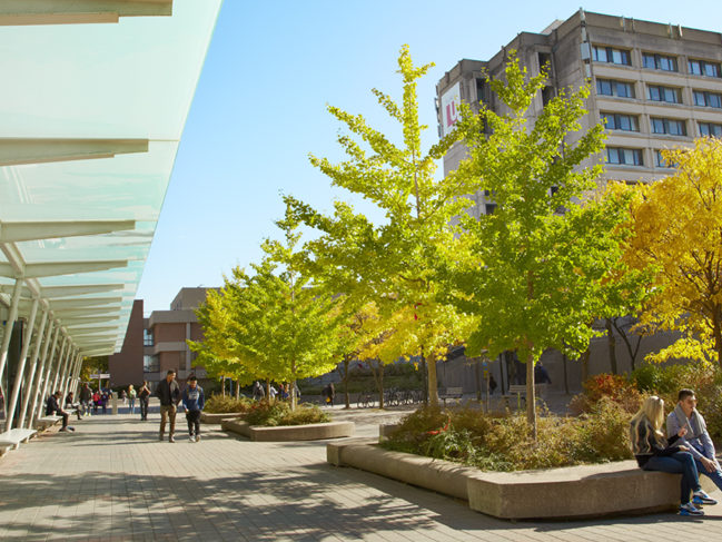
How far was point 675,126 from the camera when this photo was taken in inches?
2415

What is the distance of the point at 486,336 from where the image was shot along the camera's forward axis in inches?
398

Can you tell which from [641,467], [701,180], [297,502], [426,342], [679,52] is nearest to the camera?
[641,467]

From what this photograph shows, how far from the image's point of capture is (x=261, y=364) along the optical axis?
2288 centimetres

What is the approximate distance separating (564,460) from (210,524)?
4224 millimetres

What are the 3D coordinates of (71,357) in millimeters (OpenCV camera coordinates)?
(-19702, 5870, 51442)

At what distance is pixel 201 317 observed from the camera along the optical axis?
3942 cm

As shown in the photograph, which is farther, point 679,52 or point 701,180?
point 679,52

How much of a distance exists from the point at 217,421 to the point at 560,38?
4603cm

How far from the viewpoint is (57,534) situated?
8.15 metres

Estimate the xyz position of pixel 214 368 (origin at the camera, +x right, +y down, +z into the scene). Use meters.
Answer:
(-7.04, 4.68, 36.08)

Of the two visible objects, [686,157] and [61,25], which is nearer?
[61,25]

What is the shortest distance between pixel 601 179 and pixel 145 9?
49156 millimetres

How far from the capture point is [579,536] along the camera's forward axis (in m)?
7.15

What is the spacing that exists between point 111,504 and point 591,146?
8448 mm

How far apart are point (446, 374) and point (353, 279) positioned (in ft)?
122

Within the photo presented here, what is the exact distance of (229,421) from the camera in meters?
24.6

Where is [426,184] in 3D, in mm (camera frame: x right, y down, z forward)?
(1259, -1665, 14054)

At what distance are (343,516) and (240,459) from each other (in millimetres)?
7471

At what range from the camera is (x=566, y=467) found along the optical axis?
8754mm

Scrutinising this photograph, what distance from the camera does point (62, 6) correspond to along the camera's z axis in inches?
213

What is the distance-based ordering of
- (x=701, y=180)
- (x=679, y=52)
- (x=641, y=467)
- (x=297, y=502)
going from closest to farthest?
1. (x=641, y=467)
2. (x=297, y=502)
3. (x=701, y=180)
4. (x=679, y=52)
